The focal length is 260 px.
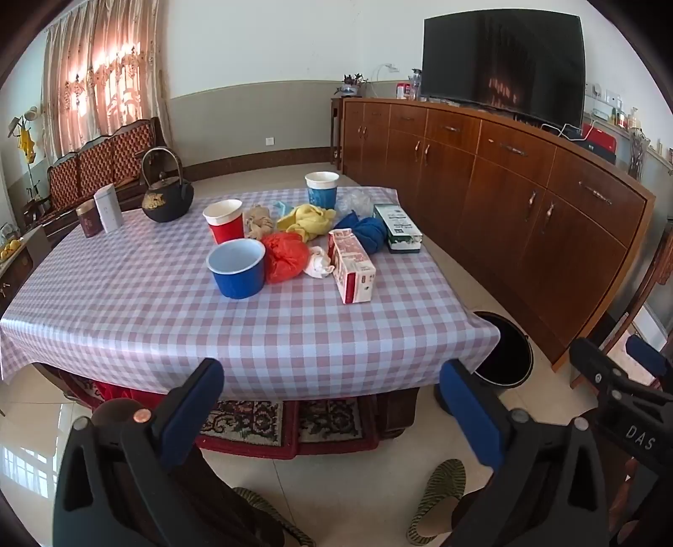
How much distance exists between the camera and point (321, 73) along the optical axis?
2.021 metres

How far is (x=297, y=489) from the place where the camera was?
1.589 feet

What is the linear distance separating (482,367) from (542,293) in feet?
1.356

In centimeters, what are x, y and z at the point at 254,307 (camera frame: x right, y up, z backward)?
(-9.7, -2.7, -32.5)

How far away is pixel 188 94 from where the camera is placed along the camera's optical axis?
1.746 m

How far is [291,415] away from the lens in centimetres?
53.7

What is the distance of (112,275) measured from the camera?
14.93 inches

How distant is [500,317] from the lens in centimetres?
59.7

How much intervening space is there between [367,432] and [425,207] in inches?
48.90

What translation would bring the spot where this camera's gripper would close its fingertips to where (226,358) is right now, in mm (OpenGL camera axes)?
(-120, -49, -147)

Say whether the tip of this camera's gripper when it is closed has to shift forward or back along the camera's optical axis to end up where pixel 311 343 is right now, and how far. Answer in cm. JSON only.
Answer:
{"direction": "forward", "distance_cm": 15.4}

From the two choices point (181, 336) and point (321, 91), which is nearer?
point (181, 336)

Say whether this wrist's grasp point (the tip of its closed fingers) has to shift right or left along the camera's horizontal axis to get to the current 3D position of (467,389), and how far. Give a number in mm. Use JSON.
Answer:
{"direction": "right", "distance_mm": 50}

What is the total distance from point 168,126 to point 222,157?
73.3 centimetres

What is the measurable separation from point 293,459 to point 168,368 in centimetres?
44.4

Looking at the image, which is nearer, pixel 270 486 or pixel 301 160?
pixel 270 486

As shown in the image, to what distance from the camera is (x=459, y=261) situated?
3.925ft

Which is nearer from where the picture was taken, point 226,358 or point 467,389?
point 467,389

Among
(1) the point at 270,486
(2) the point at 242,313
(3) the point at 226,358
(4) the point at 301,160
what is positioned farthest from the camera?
(4) the point at 301,160

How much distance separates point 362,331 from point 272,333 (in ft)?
0.344

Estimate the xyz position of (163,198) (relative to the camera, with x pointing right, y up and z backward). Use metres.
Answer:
(-0.396, 0.211, -0.497)

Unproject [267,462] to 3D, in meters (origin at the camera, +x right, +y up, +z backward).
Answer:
(-0.157, -0.451, -0.535)

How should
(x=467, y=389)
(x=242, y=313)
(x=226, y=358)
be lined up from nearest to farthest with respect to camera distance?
(x=467, y=389)
(x=226, y=358)
(x=242, y=313)

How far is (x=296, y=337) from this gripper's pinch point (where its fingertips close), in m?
0.163

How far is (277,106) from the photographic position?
2.153 meters

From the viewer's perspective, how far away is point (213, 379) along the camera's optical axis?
9.5 centimetres

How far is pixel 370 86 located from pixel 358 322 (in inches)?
105.13
